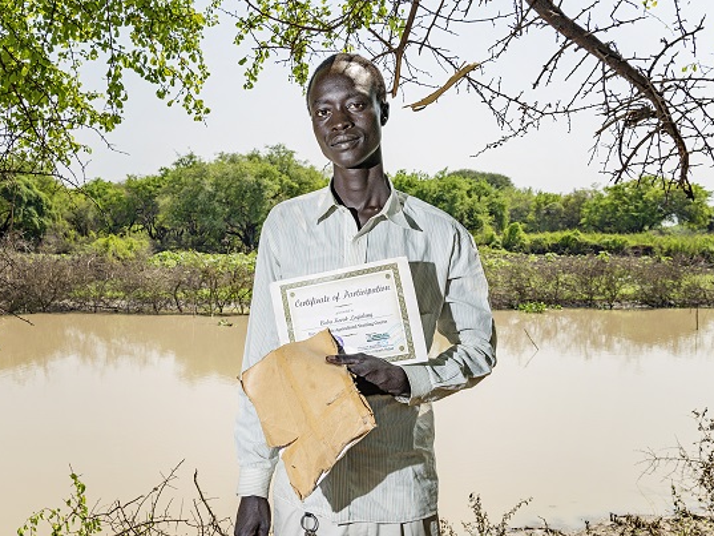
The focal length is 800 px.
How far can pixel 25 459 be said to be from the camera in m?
8.27

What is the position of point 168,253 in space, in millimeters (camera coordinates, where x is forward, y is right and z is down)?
(24380, -5806, -446)

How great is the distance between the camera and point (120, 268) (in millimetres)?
18261

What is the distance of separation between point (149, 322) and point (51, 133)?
517 inches

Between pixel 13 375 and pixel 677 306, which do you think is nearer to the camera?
pixel 13 375

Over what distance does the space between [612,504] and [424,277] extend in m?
5.51

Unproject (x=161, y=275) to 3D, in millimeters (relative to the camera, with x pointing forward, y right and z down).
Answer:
(17992, -4440, 184)

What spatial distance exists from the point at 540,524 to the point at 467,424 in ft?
10.4

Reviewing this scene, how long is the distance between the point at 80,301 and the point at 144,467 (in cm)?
1115

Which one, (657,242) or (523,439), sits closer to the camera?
(523,439)

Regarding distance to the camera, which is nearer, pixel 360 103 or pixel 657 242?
pixel 360 103

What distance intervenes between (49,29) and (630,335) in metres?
12.9

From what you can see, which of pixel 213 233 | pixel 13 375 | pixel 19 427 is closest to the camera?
pixel 19 427

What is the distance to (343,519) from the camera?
5.55 feet

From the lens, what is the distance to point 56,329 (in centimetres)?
1615

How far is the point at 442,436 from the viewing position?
874 cm

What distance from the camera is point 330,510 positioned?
67.1 inches

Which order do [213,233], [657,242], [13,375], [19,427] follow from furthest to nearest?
[213,233], [657,242], [13,375], [19,427]

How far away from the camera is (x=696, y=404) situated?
10.4 meters

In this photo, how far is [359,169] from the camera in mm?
1871

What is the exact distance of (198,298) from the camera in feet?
58.2

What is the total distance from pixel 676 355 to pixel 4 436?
10.6 meters

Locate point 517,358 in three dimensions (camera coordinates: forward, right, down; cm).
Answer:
(1362, 275, 155)
